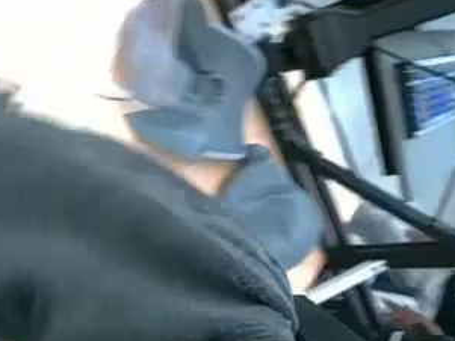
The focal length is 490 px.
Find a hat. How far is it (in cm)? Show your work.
Location: (188, 71)
Endpoints: (169, 151), (202, 5)
Size in pixels = √((202 - 169)² + (151 - 5)²) = 150 px
Actual size ≈ 17.9 cm
Depth = focal length · actual size / size in pixels = 490 · 17.9 / 150 = 58.5 cm
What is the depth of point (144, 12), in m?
0.563
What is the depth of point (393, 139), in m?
1.029
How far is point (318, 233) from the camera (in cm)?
77.1
